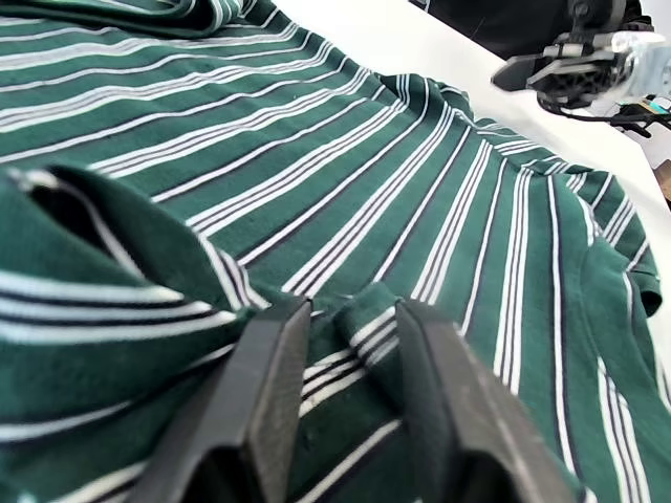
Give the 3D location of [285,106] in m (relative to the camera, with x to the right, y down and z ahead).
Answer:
(-0.035, -0.101, 0.191)

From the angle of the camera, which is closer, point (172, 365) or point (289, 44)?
point (172, 365)

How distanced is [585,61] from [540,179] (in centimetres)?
14.9

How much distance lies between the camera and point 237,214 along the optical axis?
12.2 centimetres

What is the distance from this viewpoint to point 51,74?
0.440 ft

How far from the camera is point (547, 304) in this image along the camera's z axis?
0.144 metres

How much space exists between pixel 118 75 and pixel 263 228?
113 mm

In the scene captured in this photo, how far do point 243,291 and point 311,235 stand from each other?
5.1 centimetres

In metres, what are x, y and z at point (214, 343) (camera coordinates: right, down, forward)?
(-0.029, 0.015, 0.070)

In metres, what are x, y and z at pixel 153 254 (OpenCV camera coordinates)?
(-0.044, -0.005, 0.074)

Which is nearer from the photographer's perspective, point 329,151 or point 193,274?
point 193,274

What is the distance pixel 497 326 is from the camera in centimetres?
12.9

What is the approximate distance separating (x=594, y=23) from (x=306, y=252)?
0.363 meters

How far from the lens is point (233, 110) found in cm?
16.6

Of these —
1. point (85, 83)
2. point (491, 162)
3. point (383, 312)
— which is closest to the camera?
point (383, 312)

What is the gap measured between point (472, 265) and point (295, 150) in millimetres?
105

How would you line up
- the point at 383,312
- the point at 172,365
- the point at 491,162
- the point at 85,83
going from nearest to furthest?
1. the point at 172,365
2. the point at 383,312
3. the point at 85,83
4. the point at 491,162

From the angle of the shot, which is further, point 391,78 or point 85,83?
point 391,78

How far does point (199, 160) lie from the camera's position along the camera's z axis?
132 mm

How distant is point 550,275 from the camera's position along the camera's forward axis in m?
0.158

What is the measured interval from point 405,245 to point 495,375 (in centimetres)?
8.9

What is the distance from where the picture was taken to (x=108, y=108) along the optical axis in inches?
5.22

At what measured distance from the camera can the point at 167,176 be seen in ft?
0.396
